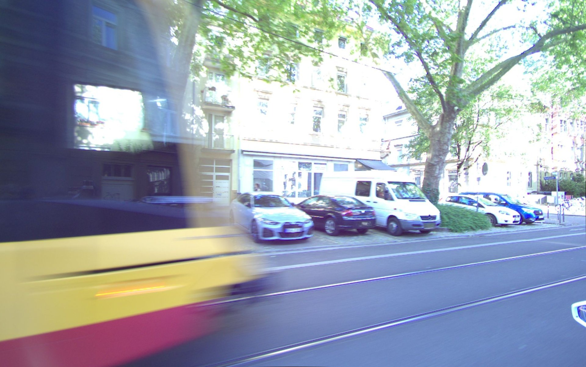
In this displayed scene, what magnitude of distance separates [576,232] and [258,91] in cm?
1418

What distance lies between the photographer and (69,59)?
1.66 metres

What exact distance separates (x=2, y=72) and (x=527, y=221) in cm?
2083

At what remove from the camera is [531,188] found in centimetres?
3860

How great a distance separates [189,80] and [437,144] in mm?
14419

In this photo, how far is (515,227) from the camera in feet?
46.1

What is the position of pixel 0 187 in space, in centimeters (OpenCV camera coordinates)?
(-149, 1, 152)

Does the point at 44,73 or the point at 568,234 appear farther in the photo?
the point at 568,234

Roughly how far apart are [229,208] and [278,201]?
0.49 meters

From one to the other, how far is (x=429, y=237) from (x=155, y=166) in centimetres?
1057

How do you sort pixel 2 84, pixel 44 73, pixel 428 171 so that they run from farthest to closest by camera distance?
1. pixel 428 171
2. pixel 44 73
3. pixel 2 84

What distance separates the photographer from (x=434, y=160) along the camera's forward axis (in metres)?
14.4

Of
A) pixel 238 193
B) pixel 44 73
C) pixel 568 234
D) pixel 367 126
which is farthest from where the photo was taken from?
pixel 367 126

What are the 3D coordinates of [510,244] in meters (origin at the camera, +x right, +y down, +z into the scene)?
(6.24, 1.62, 8.73)

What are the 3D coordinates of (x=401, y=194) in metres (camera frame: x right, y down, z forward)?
(4.72, 0.36, 13.30)

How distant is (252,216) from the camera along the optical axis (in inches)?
92.2

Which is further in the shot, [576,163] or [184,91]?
[576,163]

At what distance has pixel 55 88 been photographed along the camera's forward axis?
1.64 meters

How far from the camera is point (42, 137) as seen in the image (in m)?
1.58

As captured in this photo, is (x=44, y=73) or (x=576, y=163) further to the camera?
(x=576, y=163)

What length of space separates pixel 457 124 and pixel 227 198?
104ft

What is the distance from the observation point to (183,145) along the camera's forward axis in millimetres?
2029

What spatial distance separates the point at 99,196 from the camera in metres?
1.72
